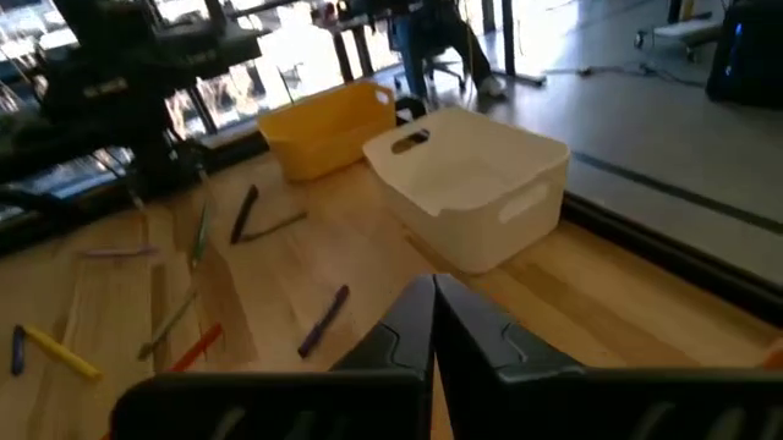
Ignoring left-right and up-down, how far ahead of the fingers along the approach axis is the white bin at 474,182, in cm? 37 centimeters
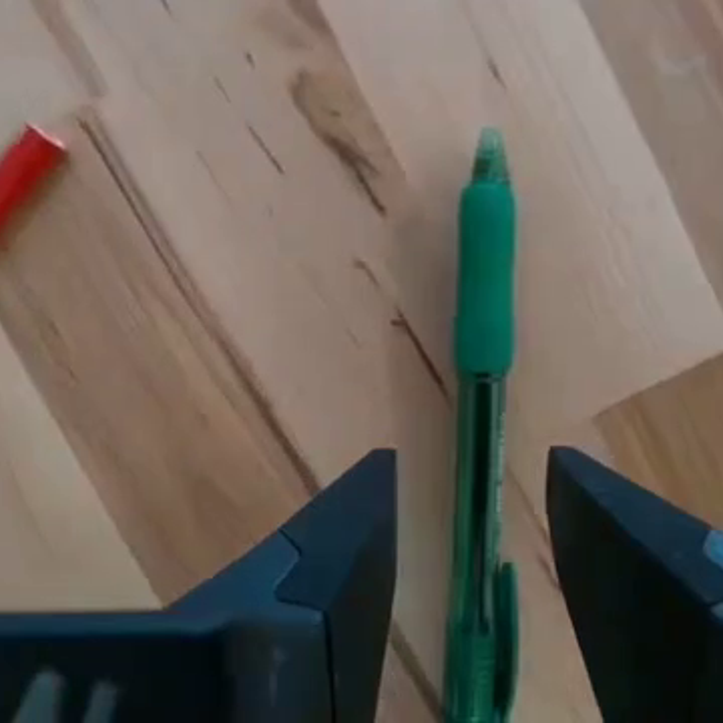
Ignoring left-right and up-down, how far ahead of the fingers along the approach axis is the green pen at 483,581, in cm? 1 centimeter
